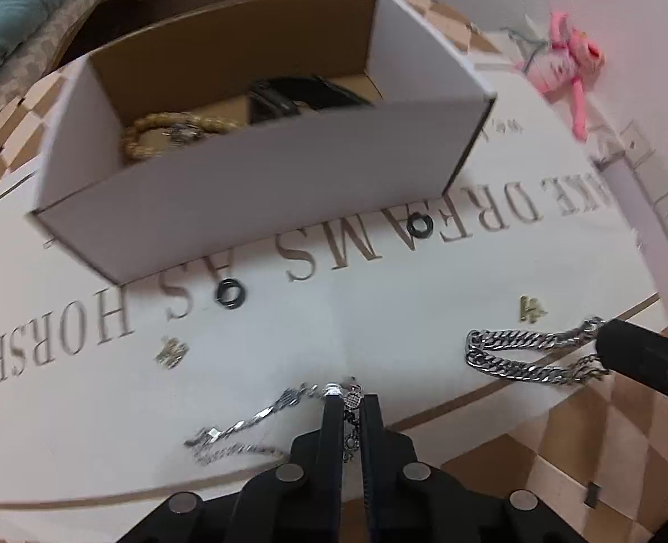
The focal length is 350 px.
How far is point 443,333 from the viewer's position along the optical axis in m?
0.148

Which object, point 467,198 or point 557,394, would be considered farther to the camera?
point 467,198

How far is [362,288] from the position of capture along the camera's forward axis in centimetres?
15.5

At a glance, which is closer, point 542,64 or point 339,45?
point 339,45

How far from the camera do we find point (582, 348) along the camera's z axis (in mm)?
148

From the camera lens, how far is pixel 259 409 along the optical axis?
0.132 metres

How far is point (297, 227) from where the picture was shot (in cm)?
16.5

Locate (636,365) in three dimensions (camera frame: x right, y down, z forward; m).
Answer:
(0.108, 0.029, 0.084)

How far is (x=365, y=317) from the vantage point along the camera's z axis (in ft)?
0.490

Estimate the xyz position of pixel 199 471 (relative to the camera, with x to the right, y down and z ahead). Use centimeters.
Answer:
(-5.8, 8.2, 11.9)

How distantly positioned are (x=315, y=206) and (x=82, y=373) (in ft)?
0.460

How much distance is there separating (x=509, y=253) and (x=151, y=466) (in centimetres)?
20.4

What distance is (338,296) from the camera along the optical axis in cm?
15.3

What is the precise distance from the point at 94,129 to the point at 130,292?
0.093 m

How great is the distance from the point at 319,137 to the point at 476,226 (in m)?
0.102

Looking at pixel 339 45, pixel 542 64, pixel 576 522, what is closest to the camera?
pixel 576 522

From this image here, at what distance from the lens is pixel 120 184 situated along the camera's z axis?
0.096 meters

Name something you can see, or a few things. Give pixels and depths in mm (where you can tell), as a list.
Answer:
- white printed cloth (402, 337): 146 mm
- thin silver bracelet (233, 433)
- open white cardboard box (261, 197): 135 mm
- heavy silver curb chain (526, 354)
- beaded bracelet (166, 129)
